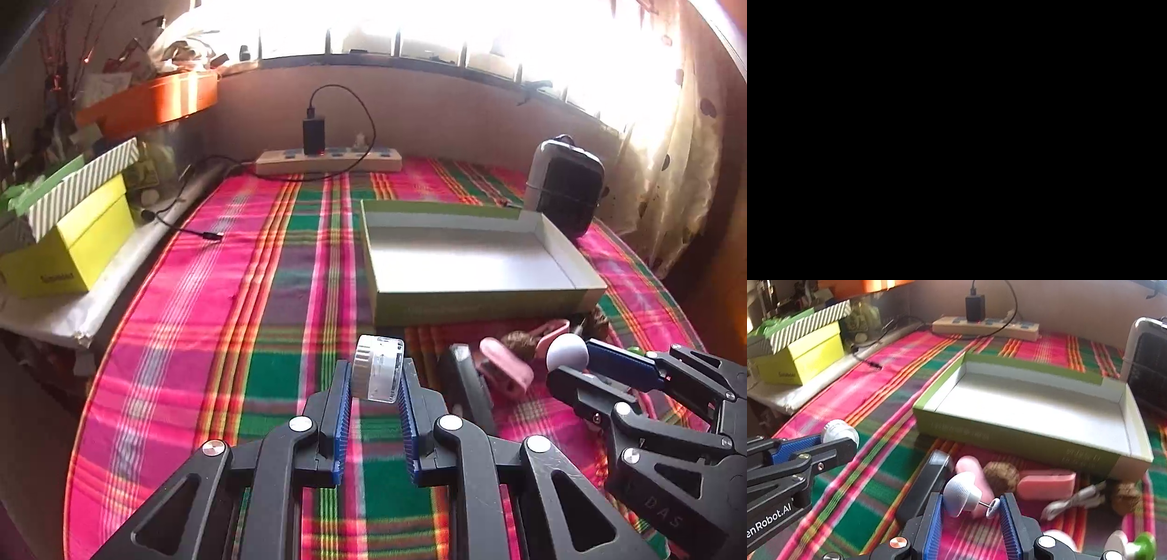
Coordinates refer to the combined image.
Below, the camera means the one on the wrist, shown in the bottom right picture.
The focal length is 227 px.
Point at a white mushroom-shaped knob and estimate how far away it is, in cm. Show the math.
Pixel: (961, 494)
Edges: (970, 510), (971, 472)
Size in pixels = √((971 − 970)² + (510 − 472)²) = 38 px
Physical size ≈ 2.0 cm
Distance from the camera = focal length × physical size ÷ size in pixels = 227 × 2.0 ÷ 38 = 11.9 cm
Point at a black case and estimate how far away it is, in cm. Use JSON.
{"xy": [923, 486], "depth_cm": 16.2}
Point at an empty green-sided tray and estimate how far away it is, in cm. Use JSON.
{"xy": [1008, 439], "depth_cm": 20.2}
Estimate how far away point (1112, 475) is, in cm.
18.0
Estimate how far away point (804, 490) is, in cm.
8.6
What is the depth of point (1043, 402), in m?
0.273
